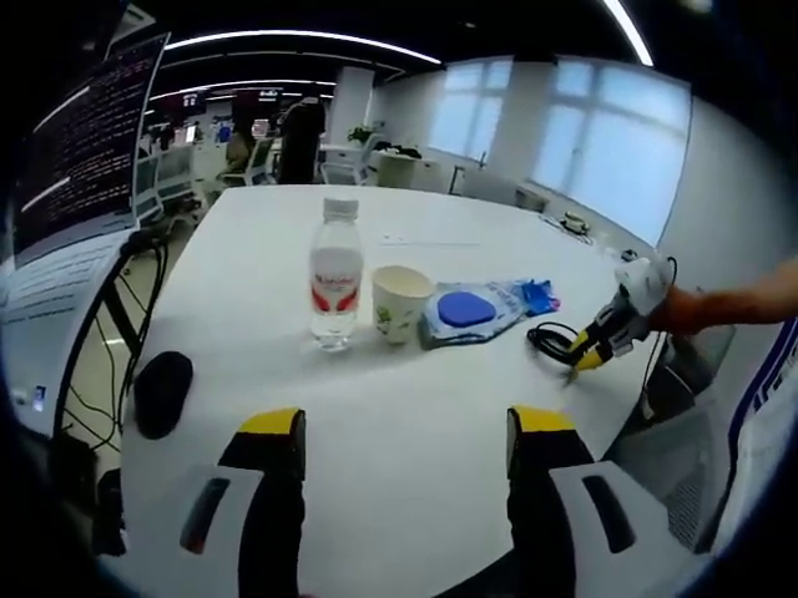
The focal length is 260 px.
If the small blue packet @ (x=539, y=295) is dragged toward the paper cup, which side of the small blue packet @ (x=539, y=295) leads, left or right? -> Left
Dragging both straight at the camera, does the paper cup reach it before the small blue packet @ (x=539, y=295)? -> Yes
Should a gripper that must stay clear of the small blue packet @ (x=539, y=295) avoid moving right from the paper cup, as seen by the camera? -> Yes
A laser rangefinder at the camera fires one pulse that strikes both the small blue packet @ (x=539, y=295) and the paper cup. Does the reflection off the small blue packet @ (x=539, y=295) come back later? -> Yes
